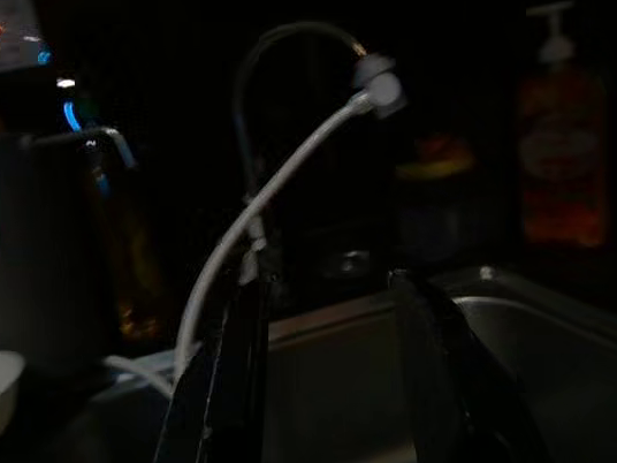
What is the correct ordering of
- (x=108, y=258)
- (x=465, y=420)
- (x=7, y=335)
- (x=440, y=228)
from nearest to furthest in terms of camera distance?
(x=465, y=420) → (x=7, y=335) → (x=108, y=258) → (x=440, y=228)

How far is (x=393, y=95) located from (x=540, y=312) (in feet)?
0.87

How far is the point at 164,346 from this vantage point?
518mm

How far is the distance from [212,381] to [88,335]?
457 mm

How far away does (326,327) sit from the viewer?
0.52 m

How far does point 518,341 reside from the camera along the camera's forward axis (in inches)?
19.42

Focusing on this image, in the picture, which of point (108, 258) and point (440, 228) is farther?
point (440, 228)

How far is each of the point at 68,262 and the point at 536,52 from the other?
1.802ft

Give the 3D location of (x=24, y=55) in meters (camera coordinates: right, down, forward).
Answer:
(-0.314, -0.194, 0.499)

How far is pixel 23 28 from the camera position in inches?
19.42

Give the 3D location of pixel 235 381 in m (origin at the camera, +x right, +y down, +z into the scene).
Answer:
(-0.011, 0.023, 0.071)

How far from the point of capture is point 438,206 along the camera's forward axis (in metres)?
0.58

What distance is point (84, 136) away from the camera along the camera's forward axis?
1.262 ft

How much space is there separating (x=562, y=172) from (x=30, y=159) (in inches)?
21.28

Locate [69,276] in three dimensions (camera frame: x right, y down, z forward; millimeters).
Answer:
(-232, 44, 446)

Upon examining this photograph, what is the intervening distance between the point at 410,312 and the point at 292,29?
16.80 inches

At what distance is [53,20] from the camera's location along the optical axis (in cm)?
49.9

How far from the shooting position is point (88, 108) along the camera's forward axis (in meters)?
0.52

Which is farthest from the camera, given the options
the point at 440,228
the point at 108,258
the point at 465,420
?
the point at 440,228

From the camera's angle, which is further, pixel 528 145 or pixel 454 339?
pixel 528 145

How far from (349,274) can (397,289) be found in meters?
0.48

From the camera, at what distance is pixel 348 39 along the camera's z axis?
1.507 feet

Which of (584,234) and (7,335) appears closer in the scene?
(7,335)
